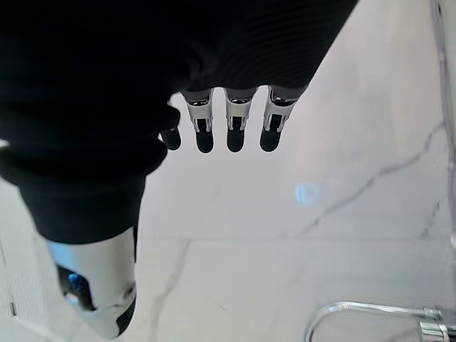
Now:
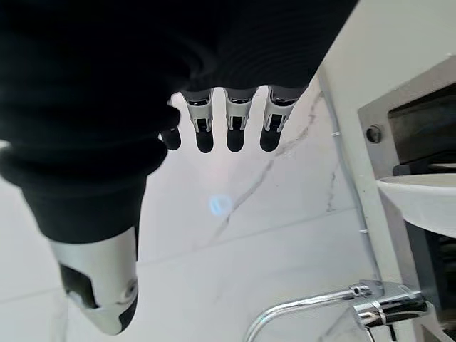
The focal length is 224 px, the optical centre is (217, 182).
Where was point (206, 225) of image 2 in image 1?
[299, 219]
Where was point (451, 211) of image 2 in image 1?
out of view
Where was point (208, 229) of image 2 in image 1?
[300, 222]
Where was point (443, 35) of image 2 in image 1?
out of view
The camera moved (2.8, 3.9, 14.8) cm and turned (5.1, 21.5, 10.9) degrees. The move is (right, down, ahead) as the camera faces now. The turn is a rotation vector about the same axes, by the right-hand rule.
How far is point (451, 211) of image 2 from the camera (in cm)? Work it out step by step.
Match in image 1: out of view, so can't triangulate
Estimated depth ≈ 14.5 cm
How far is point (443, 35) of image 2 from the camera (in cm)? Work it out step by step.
Match in image 1: out of view, so can't triangulate
Estimated depth ≈ 23.4 cm
